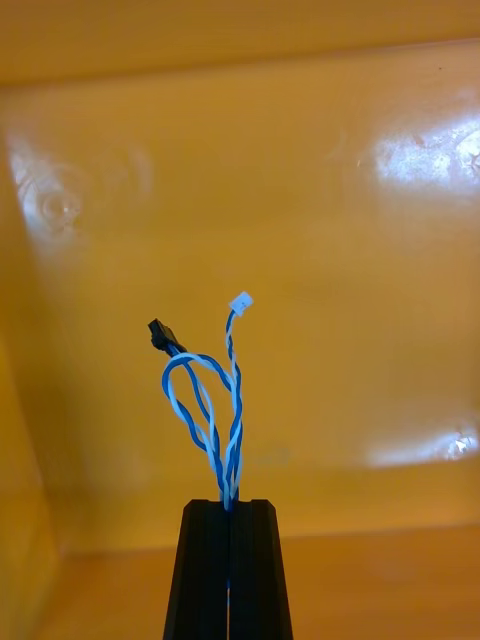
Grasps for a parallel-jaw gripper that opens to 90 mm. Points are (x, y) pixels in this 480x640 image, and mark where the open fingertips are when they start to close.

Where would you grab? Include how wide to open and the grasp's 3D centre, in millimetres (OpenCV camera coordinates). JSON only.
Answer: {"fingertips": [[127, 328], [223, 350]], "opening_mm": 51, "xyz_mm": [-29, 11, 209]}

